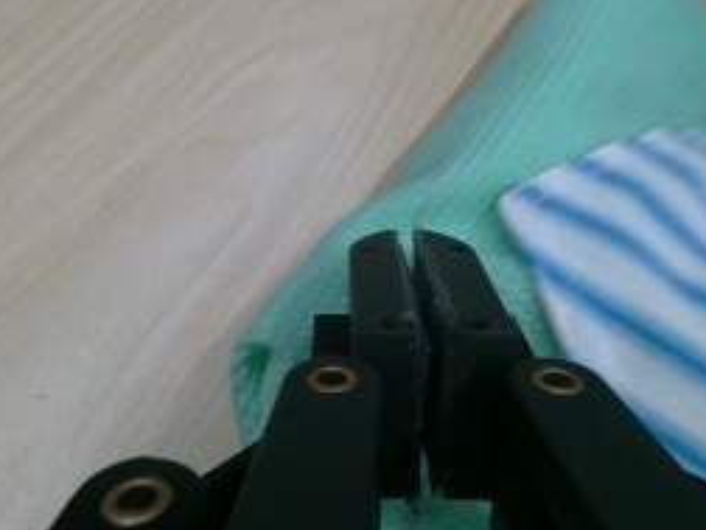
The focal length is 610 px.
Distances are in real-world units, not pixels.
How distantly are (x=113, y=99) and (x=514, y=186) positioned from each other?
0.354ft

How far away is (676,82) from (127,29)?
0.15 meters

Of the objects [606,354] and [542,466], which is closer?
[542,466]

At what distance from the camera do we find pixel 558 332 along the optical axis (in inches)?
4.07

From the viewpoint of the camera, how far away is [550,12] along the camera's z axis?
14.7cm

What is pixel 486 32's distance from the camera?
178 millimetres

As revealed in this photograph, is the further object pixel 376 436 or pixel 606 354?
pixel 606 354

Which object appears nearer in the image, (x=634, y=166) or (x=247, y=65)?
(x=634, y=166)

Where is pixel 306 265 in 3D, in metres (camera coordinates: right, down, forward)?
(-0.009, 0.000, 0.124)

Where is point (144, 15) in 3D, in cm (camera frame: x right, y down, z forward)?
(-6.0, -7.2, 17.2)

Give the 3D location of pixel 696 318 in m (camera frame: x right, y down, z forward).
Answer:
(0.061, 0.009, 0.109)

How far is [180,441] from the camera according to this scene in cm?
12.7

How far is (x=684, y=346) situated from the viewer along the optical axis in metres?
0.10

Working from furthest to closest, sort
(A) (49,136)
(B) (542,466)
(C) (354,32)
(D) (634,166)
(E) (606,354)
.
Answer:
(C) (354,32), (A) (49,136), (D) (634,166), (E) (606,354), (B) (542,466)

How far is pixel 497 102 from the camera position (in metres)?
0.13

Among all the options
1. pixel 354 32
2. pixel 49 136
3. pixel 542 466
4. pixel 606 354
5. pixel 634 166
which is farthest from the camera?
pixel 354 32

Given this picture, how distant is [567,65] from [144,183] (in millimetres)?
103

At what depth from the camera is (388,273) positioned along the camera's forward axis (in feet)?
0.29

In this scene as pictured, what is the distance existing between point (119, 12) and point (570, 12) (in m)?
0.12

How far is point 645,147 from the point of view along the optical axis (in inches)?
5.08

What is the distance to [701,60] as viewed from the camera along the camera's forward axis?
15.1cm

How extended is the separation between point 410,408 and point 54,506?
8.5 centimetres

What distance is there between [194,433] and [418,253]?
0.213ft
